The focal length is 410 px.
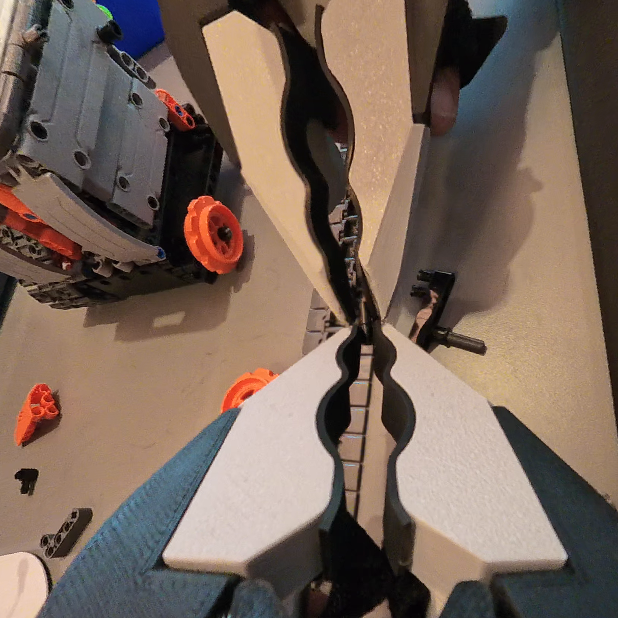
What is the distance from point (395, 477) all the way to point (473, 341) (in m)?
0.10

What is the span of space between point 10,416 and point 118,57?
0.24m

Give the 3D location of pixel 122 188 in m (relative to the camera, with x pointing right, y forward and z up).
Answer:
(-0.085, 0.221, 0.052)

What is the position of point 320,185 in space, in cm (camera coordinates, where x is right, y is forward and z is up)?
(0.6, 15.1, 4.0)

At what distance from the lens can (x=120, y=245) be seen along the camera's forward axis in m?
0.21

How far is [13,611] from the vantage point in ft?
0.76

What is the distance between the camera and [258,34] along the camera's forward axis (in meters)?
0.14

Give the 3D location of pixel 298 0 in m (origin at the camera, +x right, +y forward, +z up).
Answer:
(-0.001, 0.147, 0.093)

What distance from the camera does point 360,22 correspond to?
127 mm

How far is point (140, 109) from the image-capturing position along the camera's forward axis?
242 millimetres

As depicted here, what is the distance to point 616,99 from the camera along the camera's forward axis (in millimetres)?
156

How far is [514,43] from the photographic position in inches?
8.56

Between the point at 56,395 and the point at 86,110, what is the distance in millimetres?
185

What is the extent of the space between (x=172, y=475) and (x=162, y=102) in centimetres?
23.3

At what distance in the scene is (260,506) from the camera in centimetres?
6.9

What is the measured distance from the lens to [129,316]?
0.29 metres
